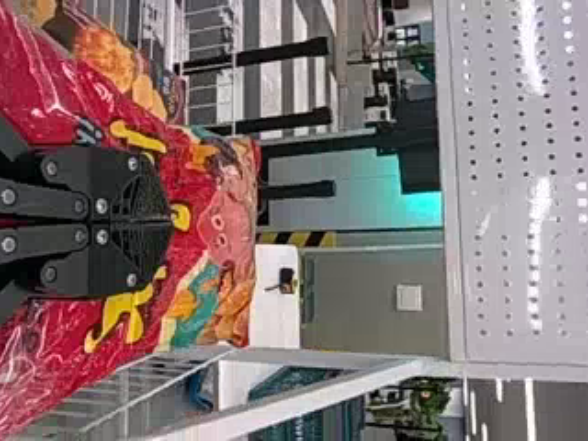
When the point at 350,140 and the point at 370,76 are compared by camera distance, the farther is the point at 370,76.
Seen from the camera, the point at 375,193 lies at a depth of 1.99 m.
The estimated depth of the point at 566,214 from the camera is 0.39 m.
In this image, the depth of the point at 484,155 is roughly 0.42 m.
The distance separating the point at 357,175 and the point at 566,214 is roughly 1.65 m.
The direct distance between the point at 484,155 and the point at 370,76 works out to 7.43 m.
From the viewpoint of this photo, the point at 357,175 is 2.03 m away.
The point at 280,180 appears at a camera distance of 2.16 m.
